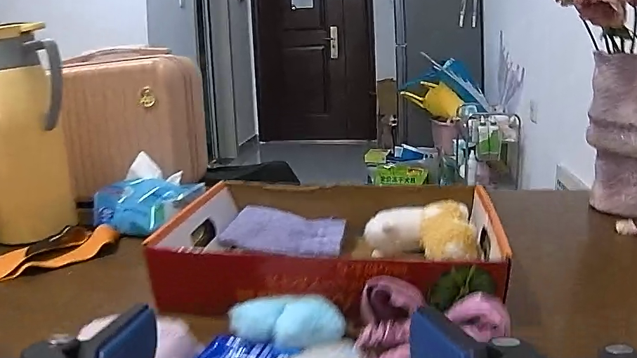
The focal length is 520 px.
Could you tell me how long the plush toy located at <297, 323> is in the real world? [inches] It's 3.5 in long.
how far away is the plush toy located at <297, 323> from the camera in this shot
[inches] It's about 14.9 in away.
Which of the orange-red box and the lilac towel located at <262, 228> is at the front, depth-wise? Should be the orange-red box.
